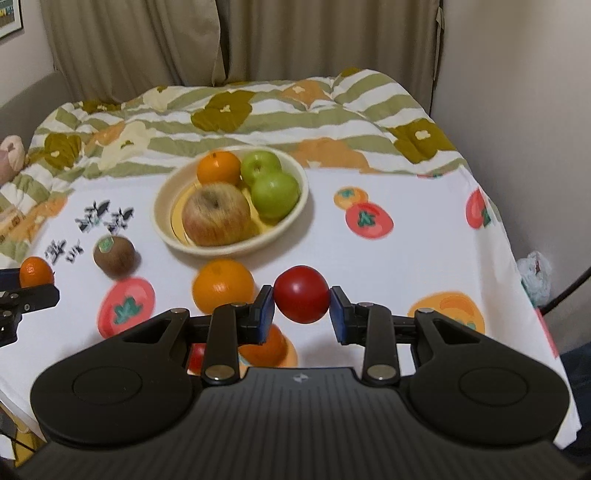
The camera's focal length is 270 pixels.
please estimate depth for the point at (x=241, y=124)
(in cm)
86 cm
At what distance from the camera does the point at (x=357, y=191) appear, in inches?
15 in
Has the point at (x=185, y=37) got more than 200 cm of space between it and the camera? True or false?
false
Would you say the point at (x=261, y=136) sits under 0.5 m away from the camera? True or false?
false
